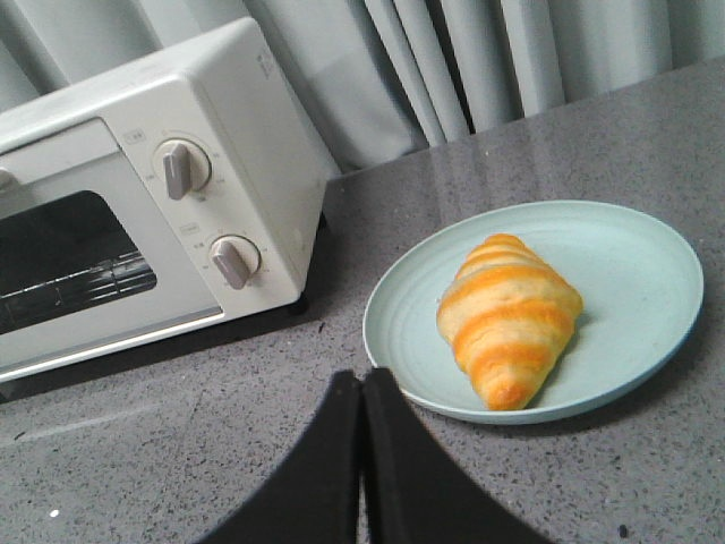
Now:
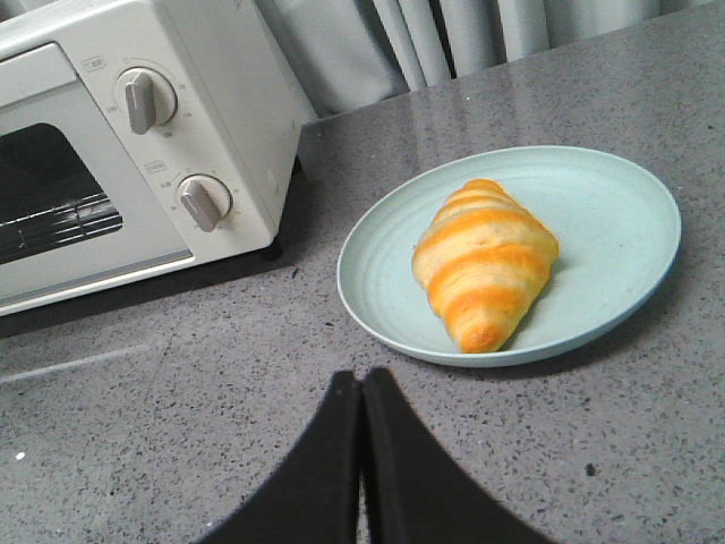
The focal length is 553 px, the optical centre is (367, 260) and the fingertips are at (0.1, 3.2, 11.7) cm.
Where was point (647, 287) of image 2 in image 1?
[673, 341]
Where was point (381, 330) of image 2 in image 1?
[407, 386]
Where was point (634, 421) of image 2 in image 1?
[666, 479]
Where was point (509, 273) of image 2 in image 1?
[533, 329]
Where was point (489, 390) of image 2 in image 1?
[518, 448]
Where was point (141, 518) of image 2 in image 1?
out of view
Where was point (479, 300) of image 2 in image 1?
[504, 357]
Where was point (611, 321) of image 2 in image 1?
[638, 377]
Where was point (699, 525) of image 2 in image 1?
out of view
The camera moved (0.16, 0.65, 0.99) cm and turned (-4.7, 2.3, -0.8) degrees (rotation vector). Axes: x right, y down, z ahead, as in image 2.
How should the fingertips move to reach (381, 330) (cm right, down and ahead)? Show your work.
In image 1: (407, 386)
Lens distortion: small
Without the rotation = (407, 386) rotated by (4.7, -2.3, 0.8) degrees = (383, 339)
Shift in y = 339 - 330 = 9 px, too small to triangulate
Depth ≈ 32.2 cm
Right of the camera = (x - centre x) × depth / focal length = (381 - 367) × 32.2 / 553 = 0.8 cm
Down from the camera = (y - centre y) × depth / focal length = (330 - 260) × 32.2 / 553 = 4.1 cm
From the fingertips = (right, down, depth) - fingertips = (0.8, 4.1, 32.2) - (0.1, 3.2, 11.7) = (0.7, 0.9, 20.5) cm
Between the fingers? no
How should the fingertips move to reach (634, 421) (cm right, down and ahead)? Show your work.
In image 1: (666, 479)
Lens distortion: small
Without the rotation = (666, 479) rotated by (4.7, -2.3, 0.8) degrees = (627, 428)
Shift in x = 627 - 634 = -7 px, too small to triangulate
Depth ≈ 24.6 cm
Right of the camera = (x - centre x) × depth / focal length = (634 - 367) × 24.6 / 553 = 11.9 cm
Down from the camera = (y - centre y) × depth / focal length = (421 - 260) × 24.6 / 553 = 7.2 cm
From the fingertips = (right, down, depth) - fingertips = (11.9, 7.2, 24.6) - (0.1, 3.2, 11.7) = (11.8, 4.0, 12.9) cm
Between the fingers? no
